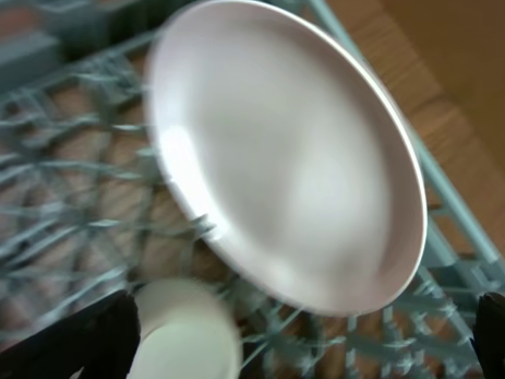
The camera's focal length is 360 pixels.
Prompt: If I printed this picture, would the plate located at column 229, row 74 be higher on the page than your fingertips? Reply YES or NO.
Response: YES.

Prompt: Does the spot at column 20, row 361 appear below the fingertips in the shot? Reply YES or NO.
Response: YES.

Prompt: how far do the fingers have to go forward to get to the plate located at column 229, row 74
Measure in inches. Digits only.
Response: 4.8

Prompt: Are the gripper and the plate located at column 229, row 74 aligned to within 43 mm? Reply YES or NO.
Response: NO.

